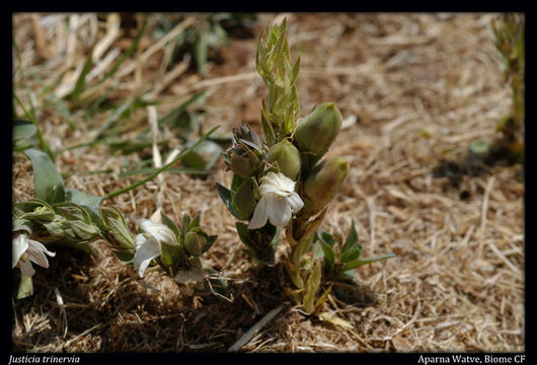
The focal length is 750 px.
measured depth of the green leaf near 157,168: 0.246 m
the blade of grass near 161,168 compared to the white flowering plant near 290,181, nearer: the white flowering plant
further back: point 492,230 or the green seed pod near 318,132: point 492,230
point 505,272 depth value: 0.259 m
point 259,164 depth: 0.194 m
point 520,65 depth estimate: 0.276 m
